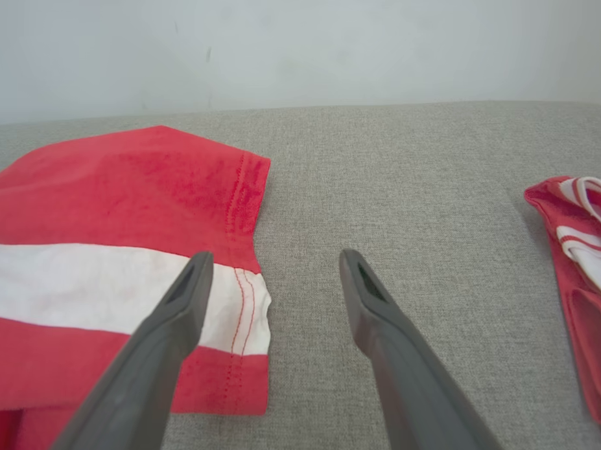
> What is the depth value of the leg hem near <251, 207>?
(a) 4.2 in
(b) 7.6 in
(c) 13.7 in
b
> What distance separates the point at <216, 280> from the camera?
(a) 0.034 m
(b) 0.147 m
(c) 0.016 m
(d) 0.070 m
b
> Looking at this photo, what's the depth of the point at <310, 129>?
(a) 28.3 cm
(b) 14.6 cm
a
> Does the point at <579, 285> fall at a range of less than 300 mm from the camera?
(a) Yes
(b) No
a
